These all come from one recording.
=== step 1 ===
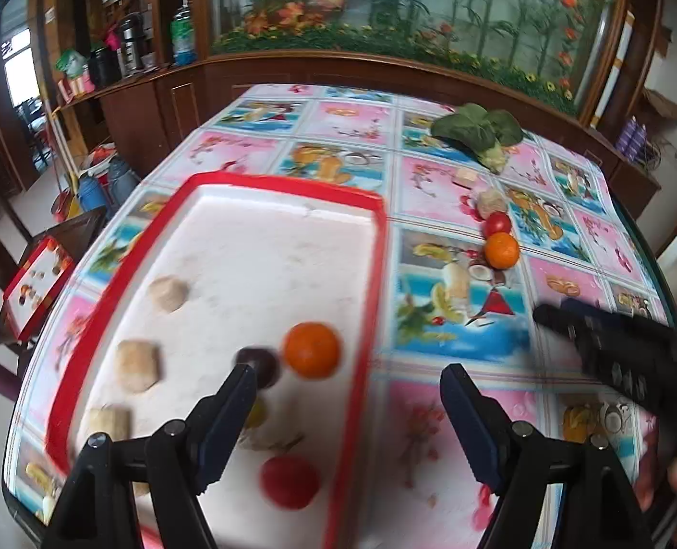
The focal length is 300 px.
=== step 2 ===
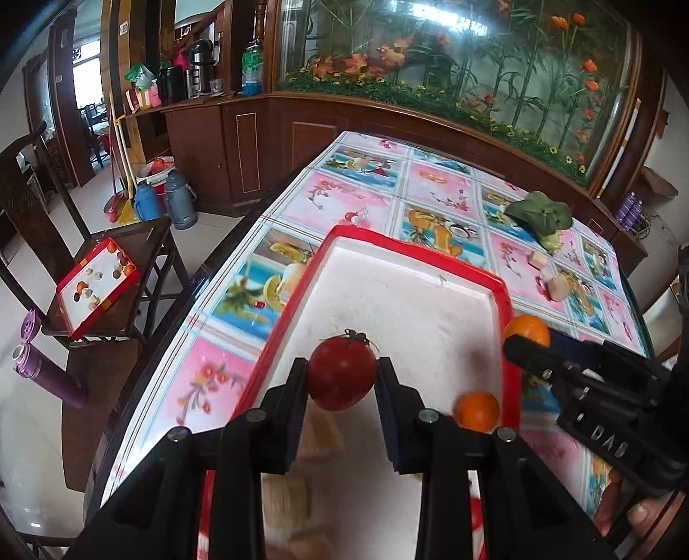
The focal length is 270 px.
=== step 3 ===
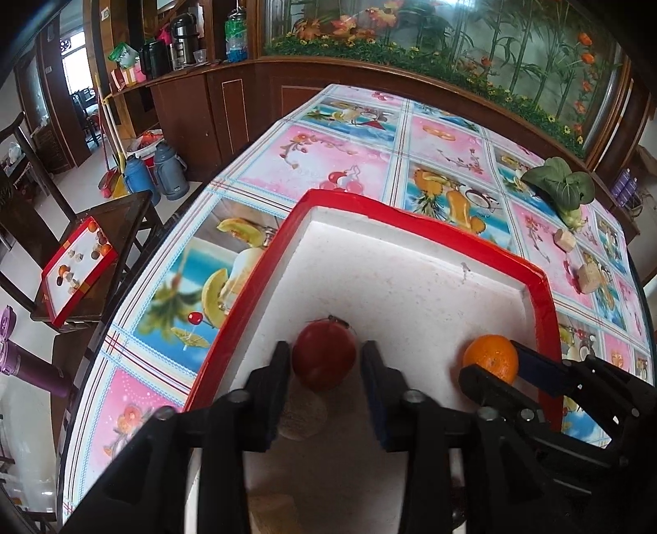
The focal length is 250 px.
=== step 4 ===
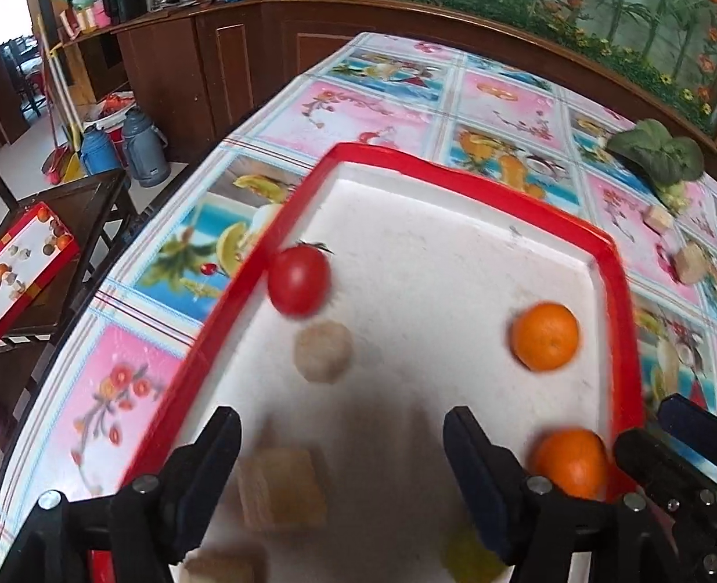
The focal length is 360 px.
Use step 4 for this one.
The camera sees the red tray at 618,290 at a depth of 175 mm.
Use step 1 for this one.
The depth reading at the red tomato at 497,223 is 254 mm.
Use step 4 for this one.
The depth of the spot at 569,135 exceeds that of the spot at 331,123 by 62 mm.
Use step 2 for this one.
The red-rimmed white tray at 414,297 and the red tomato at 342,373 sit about 173 mm from each other.
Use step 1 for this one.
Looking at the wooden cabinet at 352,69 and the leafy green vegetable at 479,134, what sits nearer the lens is the leafy green vegetable.
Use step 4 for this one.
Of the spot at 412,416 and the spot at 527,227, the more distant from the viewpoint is the spot at 527,227.
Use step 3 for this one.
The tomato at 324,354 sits 99 mm from the camera.
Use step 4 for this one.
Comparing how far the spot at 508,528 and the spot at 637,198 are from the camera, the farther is the spot at 637,198.
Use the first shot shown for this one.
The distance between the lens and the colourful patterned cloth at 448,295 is 229 mm.
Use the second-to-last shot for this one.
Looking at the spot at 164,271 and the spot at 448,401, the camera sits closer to the spot at 448,401.
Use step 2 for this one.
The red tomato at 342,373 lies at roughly 99 mm from the camera.
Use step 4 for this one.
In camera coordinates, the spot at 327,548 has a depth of 112 mm.
